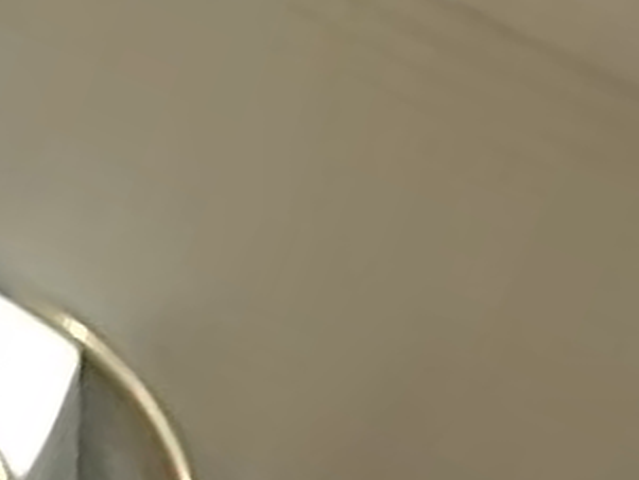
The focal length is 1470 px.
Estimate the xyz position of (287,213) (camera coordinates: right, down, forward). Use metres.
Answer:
(-0.017, -0.014, 0.769)

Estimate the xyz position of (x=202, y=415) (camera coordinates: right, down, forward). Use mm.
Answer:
(-74, 110, 921)

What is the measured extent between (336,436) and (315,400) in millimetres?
26

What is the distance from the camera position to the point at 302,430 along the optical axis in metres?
0.88

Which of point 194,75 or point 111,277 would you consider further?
point 111,277

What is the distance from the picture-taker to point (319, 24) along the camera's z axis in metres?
0.65

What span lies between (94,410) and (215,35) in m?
0.34

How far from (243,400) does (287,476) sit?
0.185 ft

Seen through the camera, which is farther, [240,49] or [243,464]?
[243,464]

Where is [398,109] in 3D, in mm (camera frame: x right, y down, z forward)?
(35, -59, 669)

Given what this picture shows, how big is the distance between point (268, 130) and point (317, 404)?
0.20 m

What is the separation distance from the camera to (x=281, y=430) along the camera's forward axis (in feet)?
2.92

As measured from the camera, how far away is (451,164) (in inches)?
26.53

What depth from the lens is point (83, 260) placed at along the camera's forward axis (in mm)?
888

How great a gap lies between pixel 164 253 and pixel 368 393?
0.14 metres

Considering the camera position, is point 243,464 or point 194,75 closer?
point 194,75

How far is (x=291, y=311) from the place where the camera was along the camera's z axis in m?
0.83

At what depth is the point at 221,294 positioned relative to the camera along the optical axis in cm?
85.1

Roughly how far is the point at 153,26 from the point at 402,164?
0.15m

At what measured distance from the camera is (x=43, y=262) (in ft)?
2.96

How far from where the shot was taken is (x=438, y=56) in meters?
0.64
